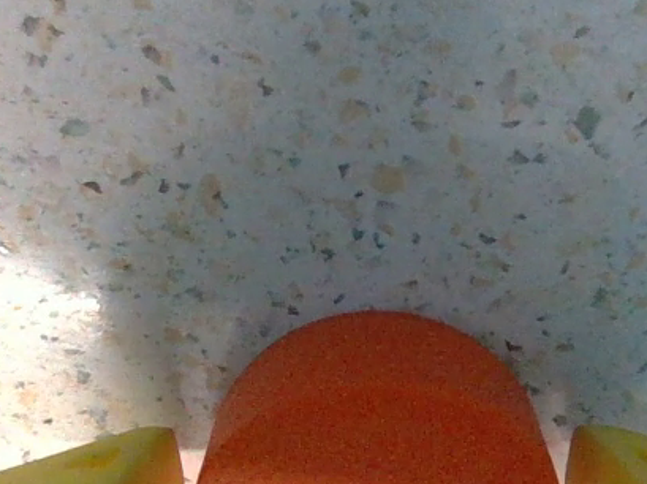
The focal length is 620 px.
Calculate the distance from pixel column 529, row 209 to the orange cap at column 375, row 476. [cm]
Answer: ~4.1 centimeters
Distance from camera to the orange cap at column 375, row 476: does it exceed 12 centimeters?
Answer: no
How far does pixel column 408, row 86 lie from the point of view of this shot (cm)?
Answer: ~7.8 centimeters
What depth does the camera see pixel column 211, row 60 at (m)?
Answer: ~0.079 meters
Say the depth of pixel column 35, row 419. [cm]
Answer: ~10.2 centimeters
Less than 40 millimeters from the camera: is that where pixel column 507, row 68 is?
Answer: no
